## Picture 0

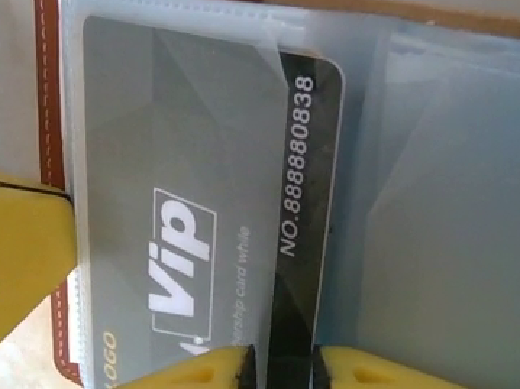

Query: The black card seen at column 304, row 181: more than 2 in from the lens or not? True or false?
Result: True
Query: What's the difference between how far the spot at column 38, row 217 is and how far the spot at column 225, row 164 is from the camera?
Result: The gap is 0.8 in.
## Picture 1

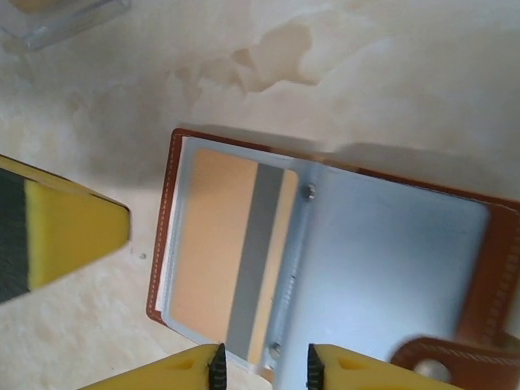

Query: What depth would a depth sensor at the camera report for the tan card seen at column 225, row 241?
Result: I'd say 6.9 in.
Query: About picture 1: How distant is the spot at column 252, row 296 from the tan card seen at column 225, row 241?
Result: Roughly 1.1 in in a straight line.
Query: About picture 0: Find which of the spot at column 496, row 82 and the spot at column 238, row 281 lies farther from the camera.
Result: It's the spot at column 238, row 281.
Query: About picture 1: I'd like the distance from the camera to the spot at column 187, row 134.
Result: The camera is 7.8 in from the spot at column 187, row 134.
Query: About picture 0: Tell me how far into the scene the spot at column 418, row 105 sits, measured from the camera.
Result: It's about 2.9 in away.
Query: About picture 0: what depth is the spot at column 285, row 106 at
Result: Approximately 3.3 in.
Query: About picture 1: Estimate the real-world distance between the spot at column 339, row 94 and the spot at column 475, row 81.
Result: approx 1.9 in
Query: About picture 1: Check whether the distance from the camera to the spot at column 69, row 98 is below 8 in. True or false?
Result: False
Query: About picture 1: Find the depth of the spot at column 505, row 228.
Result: It's 4.6 in away.
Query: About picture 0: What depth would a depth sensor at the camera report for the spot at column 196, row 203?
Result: About 3.9 in.
